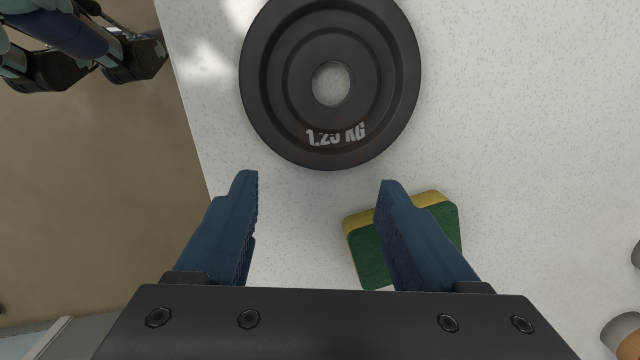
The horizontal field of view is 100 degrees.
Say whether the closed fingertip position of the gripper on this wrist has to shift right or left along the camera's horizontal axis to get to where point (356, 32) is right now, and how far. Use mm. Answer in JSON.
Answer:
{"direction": "right", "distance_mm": 26}

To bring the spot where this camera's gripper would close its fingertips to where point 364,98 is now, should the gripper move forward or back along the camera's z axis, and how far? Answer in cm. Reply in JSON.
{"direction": "forward", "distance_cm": 4.3}

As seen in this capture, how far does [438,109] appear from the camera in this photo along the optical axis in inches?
8.83

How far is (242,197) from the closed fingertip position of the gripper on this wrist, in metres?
0.048

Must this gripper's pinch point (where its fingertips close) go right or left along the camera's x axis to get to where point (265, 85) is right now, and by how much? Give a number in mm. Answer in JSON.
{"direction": "left", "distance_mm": 38}

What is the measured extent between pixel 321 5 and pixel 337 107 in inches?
2.55

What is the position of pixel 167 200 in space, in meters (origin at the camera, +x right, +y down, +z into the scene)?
(-0.655, 0.088, 1.170)

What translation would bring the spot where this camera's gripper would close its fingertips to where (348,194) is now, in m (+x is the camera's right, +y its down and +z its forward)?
(0.026, 0.004, 0.090)

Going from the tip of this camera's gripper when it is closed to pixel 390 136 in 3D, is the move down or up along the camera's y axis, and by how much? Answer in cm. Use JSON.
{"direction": "up", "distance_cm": 4.3}

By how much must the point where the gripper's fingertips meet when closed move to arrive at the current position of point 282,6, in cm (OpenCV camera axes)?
(-2.3, -11.8, 1.7)

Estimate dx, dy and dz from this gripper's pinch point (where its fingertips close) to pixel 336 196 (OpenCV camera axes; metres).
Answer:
(0.015, 0.005, 0.089)

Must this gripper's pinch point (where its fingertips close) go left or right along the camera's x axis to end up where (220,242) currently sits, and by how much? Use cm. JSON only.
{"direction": "left", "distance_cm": 3.2}

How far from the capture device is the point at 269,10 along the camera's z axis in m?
0.170

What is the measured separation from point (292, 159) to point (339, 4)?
0.354 ft

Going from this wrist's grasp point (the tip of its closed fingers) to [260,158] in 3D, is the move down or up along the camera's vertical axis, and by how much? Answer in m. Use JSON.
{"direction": "up", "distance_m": 0.027}

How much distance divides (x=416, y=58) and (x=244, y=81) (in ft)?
0.394

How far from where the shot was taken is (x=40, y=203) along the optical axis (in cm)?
111.2

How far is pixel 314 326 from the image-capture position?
0.056m

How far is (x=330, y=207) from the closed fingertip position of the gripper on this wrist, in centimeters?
9.4

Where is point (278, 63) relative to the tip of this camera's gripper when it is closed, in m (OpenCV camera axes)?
(-0.028, -0.090, 0.035)
